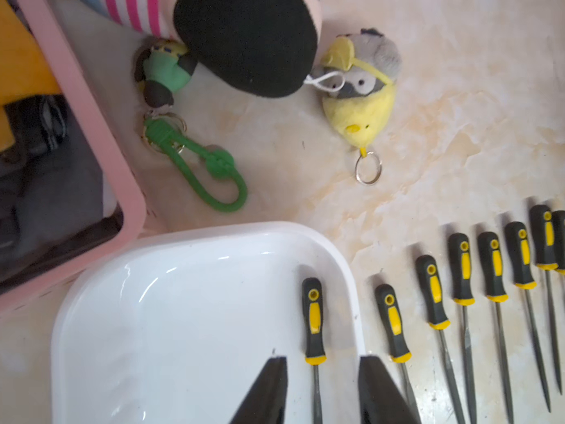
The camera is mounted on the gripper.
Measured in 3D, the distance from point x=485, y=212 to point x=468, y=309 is 9 cm.
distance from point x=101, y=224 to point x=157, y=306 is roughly 8 cm
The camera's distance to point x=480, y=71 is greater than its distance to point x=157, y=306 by 5 cm.
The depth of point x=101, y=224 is 16 cm.
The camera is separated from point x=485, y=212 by 25 cm.
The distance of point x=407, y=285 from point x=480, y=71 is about 23 cm.
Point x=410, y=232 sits 25 cm from the camera.
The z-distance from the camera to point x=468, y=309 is 24 cm.
